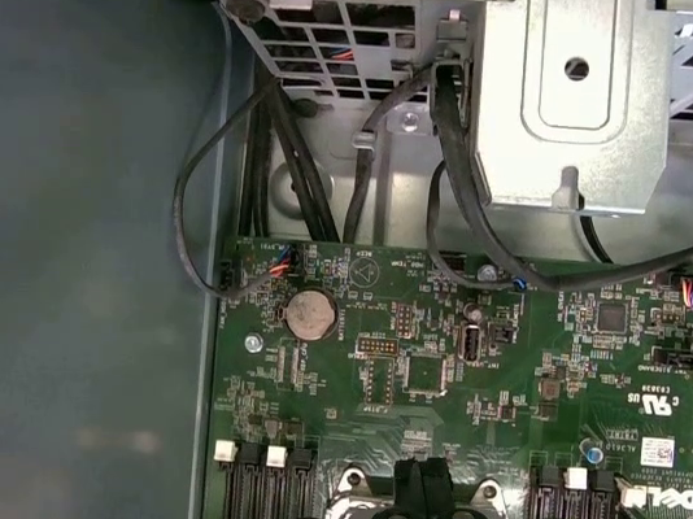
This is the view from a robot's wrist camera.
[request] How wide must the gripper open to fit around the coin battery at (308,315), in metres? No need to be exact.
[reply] roughly 0.02 metres
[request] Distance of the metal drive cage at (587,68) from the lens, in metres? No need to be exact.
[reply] 0.13 metres or so.
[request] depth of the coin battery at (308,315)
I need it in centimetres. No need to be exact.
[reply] Roughly 21 centimetres.
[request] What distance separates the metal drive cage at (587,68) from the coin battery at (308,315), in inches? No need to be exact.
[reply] About 5 inches, straight-line.
